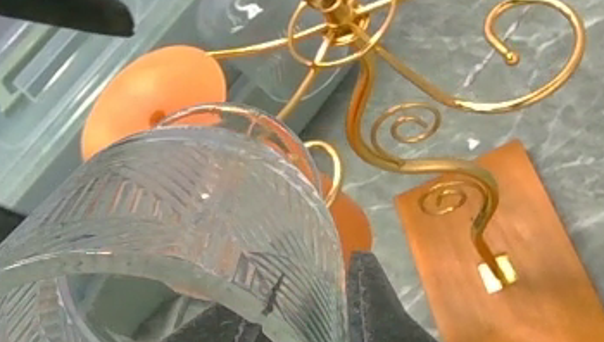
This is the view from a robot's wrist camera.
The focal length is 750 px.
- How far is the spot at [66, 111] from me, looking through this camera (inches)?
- Roughly 24.2 inches from the viewpoint.
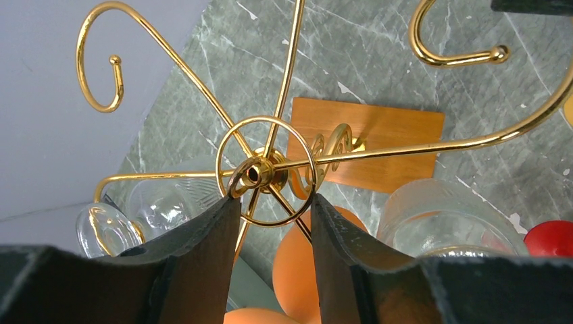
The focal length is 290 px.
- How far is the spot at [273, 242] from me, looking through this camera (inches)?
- Roughly 20.3 inches from the viewpoint.
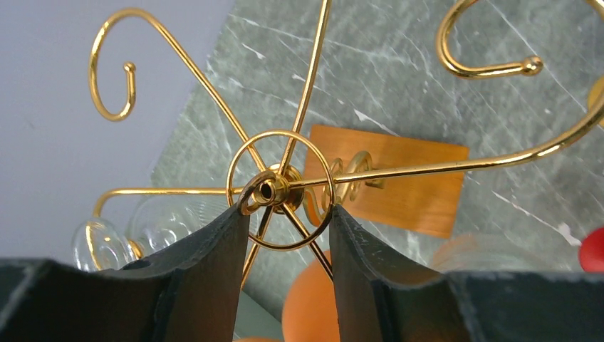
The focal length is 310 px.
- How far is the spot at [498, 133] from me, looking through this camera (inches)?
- Roughly 15.4 inches from the viewpoint.
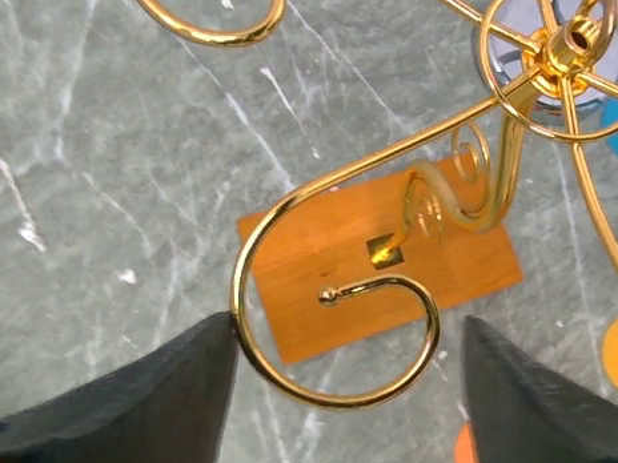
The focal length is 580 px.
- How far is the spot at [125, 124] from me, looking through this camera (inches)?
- Roughly 19.3 inches from the viewpoint.
